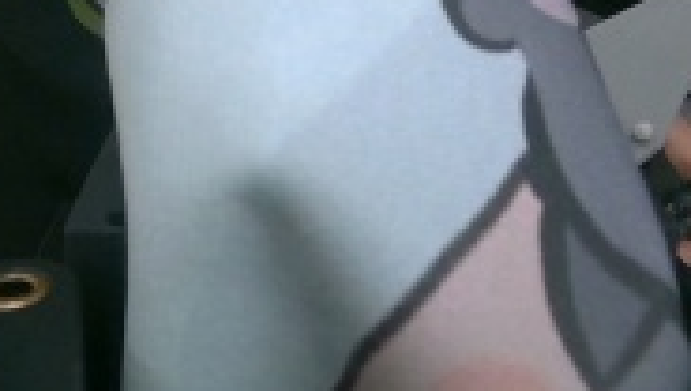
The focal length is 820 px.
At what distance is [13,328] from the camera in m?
0.067

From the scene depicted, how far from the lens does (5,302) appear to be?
7.1 cm

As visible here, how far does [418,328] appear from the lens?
0.062m

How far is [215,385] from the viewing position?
0.214ft

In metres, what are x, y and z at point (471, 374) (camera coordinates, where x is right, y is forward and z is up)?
(0.009, 0.062, -0.013)

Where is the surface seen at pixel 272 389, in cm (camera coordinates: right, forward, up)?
(-0.6, 6.5, -1.5)

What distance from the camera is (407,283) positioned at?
0.203ft

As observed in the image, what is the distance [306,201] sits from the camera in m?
0.061

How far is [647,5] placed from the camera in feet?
0.881

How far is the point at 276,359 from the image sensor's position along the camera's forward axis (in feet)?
0.212

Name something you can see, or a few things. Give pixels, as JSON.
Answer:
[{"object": "bag", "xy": [309, 62]}]
